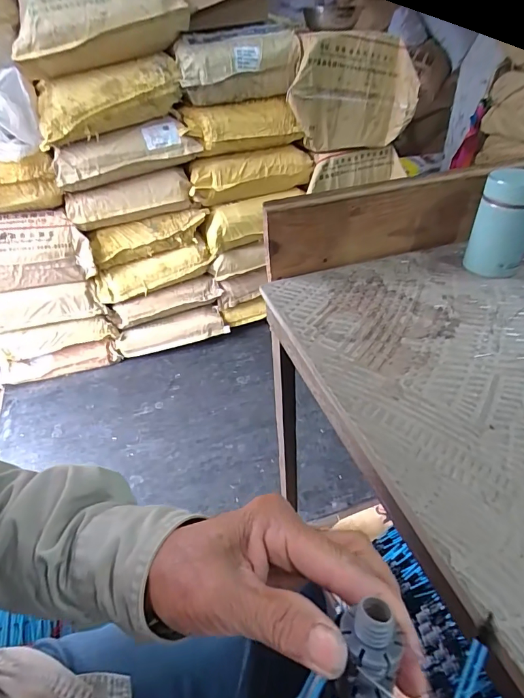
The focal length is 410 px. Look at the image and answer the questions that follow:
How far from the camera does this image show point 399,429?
33.4 cm

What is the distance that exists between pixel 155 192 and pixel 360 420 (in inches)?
46.57

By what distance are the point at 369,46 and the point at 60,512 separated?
57.24 inches

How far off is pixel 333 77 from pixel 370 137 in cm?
24.5

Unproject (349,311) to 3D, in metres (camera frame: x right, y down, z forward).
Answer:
(0.100, -0.043, 0.465)

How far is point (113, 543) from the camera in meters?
0.21

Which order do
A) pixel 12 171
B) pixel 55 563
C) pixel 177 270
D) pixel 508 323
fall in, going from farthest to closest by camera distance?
pixel 177 270, pixel 12 171, pixel 508 323, pixel 55 563

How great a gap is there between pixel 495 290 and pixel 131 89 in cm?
111.5

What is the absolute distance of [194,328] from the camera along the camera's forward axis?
1.55 meters

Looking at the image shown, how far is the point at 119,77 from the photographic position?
112.0 cm

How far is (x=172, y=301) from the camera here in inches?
59.35

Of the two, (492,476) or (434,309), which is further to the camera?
(434,309)

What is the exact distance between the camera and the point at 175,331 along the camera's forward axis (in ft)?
5.07

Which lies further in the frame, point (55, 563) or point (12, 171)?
point (12, 171)

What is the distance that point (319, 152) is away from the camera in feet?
4.42

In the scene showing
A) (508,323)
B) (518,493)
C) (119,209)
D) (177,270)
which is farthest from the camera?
(177,270)

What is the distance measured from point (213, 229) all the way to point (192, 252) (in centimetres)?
10.7

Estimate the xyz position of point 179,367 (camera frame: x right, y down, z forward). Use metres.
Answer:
(-0.309, 0.067, 1.523)

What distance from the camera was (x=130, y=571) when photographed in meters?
0.20

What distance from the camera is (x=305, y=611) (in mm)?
167

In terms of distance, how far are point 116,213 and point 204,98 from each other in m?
0.43

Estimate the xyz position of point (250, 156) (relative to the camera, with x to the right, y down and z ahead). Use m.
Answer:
(-0.037, -0.626, 1.329)

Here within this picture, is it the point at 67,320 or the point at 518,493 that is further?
the point at 67,320
